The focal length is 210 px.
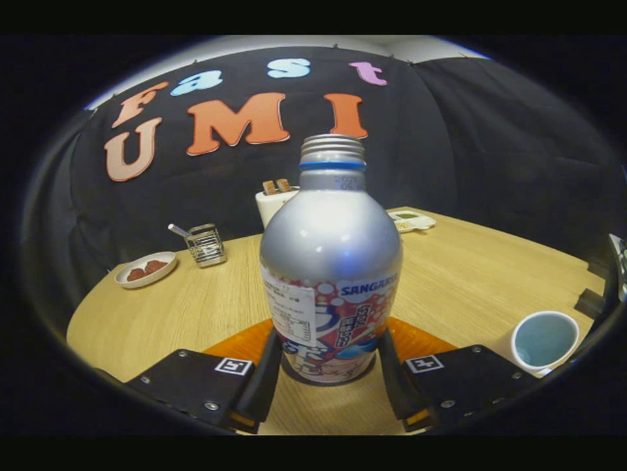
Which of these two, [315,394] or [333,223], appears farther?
[315,394]

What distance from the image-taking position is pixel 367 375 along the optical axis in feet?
0.451

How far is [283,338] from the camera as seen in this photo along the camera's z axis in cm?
10.3

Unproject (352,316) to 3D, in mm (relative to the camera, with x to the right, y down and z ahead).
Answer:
(16, 38, 82)

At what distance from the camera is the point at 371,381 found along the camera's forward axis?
131mm

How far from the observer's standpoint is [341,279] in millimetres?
75

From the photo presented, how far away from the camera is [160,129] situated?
475 mm

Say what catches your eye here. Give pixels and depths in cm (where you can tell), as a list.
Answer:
- pale wooden table (185, 313)
- flat orange coaster (242, 343): 9.8 cm
- flat white tray (411, 221)

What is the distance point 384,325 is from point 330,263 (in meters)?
0.059

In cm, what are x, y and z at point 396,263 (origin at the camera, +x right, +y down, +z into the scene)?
(3.4, 1.3, 8.4)

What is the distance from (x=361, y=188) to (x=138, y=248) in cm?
86.6

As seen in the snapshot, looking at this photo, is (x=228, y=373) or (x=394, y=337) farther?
(x=394, y=337)

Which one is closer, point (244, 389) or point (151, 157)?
point (244, 389)

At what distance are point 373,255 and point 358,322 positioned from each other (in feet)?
0.119

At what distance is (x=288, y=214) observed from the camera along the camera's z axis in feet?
0.284

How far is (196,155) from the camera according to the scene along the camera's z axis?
54.8 centimetres

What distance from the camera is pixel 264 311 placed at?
25.2 centimetres

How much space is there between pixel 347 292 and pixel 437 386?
57 mm
